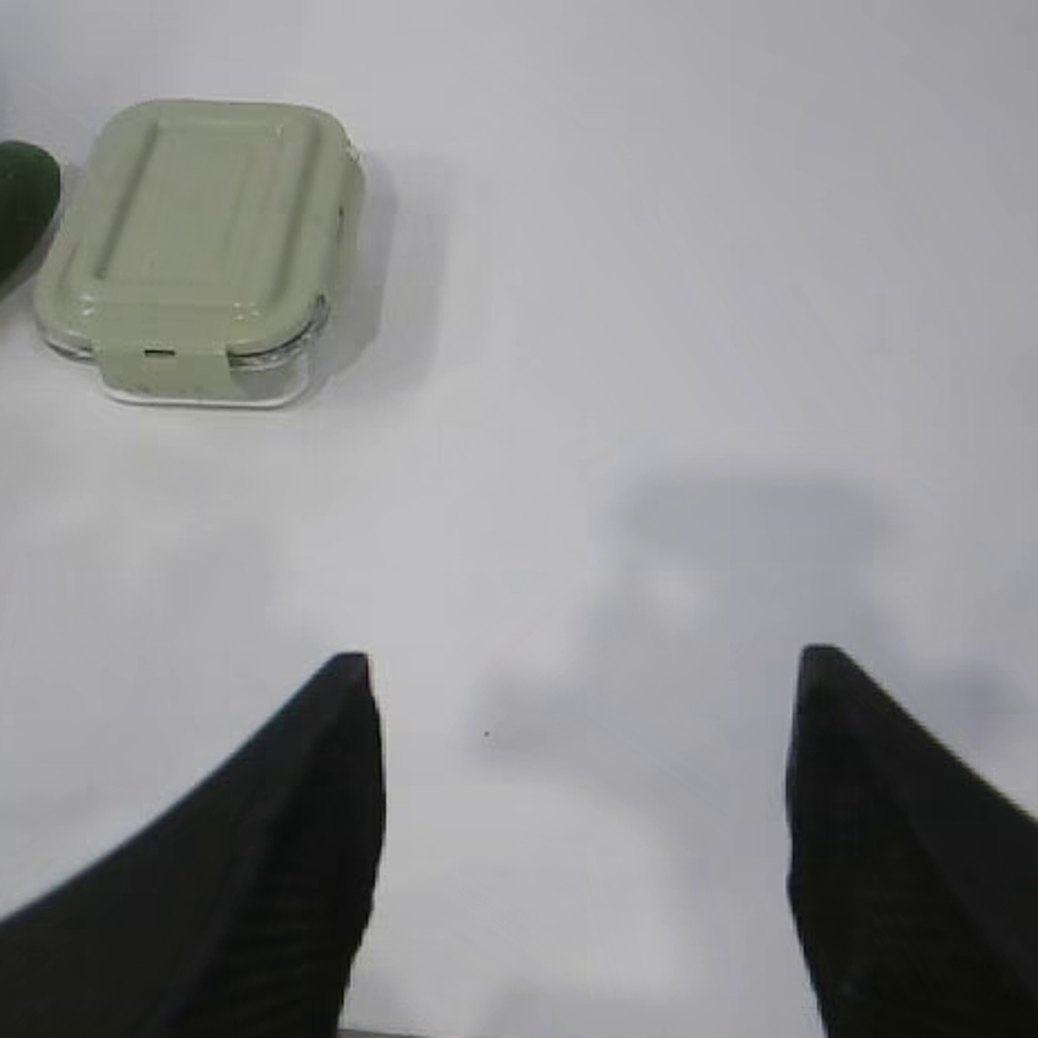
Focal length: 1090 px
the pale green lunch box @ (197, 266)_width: 4.0 in
